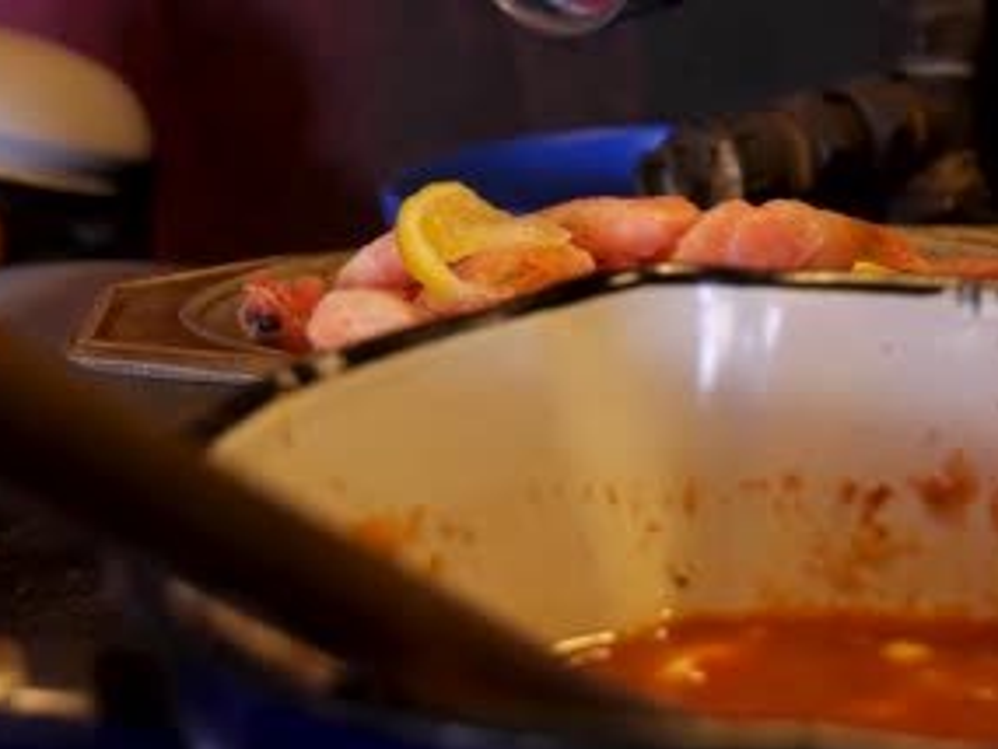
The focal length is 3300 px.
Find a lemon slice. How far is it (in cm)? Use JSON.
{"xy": [460, 236], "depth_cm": 73.1}
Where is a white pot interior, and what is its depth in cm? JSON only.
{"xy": [877, 463], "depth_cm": 51.6}
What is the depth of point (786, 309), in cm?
50.6
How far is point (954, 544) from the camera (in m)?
0.52
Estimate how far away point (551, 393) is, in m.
0.50
